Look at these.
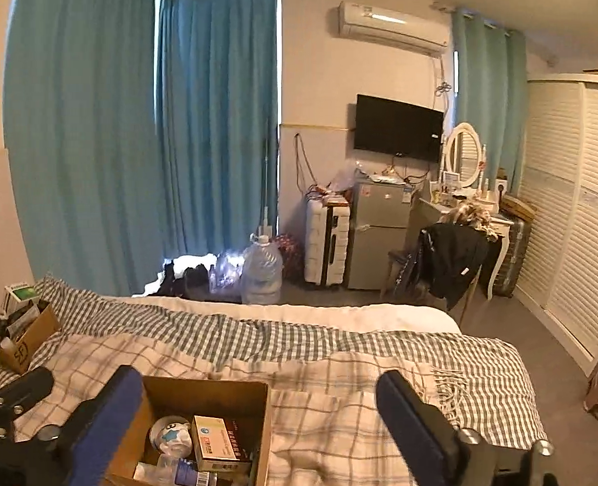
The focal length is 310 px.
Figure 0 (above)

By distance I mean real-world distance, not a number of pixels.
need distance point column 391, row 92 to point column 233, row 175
It's about 1.43 meters.
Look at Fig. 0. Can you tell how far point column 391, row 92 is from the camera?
I'd say 2.15 meters.
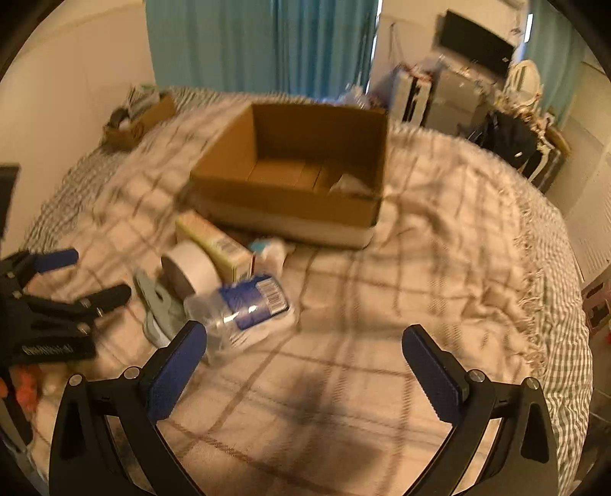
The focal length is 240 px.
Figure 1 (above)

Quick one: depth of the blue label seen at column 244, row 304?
It's 0.17 meters away.
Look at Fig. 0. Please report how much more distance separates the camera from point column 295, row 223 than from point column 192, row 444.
2.12 meters more distance.
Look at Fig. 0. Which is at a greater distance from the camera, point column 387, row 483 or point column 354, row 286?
My answer is point column 354, row 286.
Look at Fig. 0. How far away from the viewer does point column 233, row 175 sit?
About 2.34 meters.
